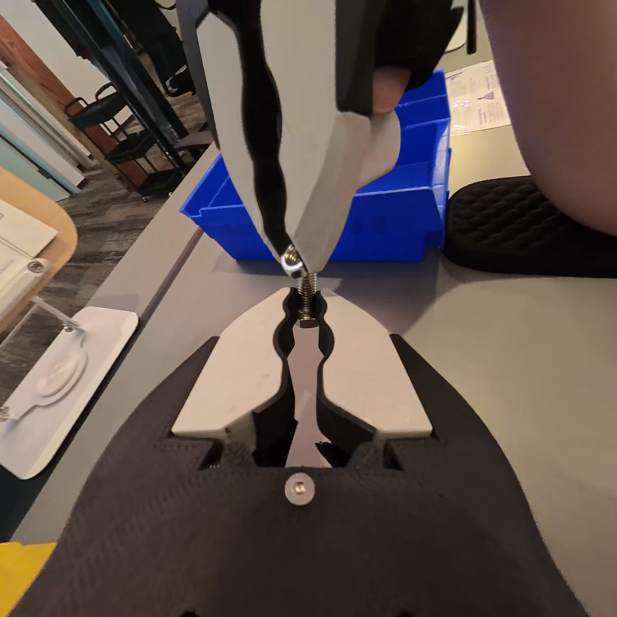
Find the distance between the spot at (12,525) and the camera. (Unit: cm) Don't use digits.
twenty-eight centimetres
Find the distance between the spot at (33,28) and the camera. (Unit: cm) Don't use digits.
three hundred twenty centimetres
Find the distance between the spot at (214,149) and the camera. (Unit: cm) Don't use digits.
sixty-six centimetres
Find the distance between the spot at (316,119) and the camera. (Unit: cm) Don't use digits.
seven centimetres
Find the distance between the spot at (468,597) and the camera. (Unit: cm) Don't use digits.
four centimetres
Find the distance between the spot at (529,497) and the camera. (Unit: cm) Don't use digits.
seventeen centimetres
